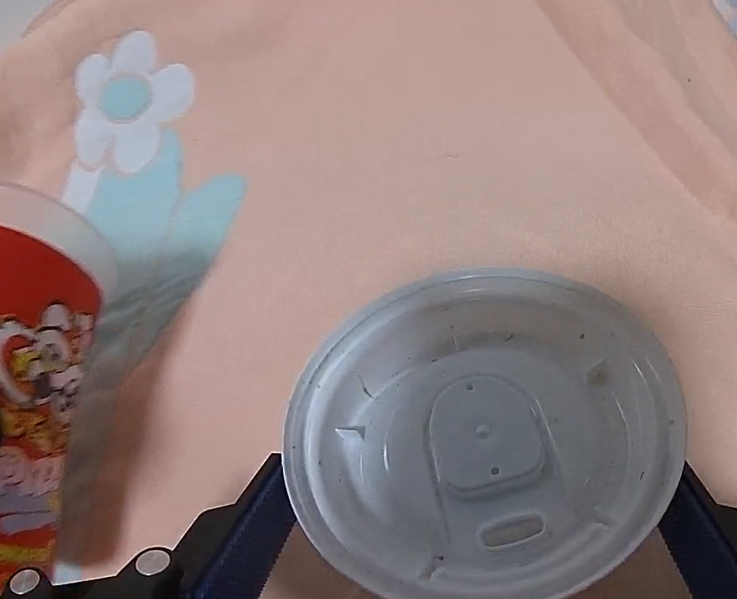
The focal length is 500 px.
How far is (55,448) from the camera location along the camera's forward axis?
0.431ft

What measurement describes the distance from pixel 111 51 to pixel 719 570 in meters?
0.388

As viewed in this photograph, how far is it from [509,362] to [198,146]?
0.818 feet

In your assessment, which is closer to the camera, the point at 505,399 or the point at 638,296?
the point at 505,399

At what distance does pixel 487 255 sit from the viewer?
0.592 ft

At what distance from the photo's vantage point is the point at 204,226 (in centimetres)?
24.4

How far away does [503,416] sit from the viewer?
0.103 meters

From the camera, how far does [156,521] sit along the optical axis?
0.153 m

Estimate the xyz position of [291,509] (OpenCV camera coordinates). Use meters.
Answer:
(-0.020, 0.048, 0.110)

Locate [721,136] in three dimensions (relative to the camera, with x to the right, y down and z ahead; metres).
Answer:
(0.148, -0.074, 0.169)

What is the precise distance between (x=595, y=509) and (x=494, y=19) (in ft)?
0.737

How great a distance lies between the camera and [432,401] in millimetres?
110

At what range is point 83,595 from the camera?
6.9 cm

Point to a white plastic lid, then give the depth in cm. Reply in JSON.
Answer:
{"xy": [482, 449], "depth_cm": 10.1}

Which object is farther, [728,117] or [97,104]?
[97,104]

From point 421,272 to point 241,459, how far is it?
3.62 inches

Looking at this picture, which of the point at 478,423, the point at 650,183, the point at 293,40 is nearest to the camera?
the point at 478,423

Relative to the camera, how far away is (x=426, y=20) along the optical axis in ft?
0.760
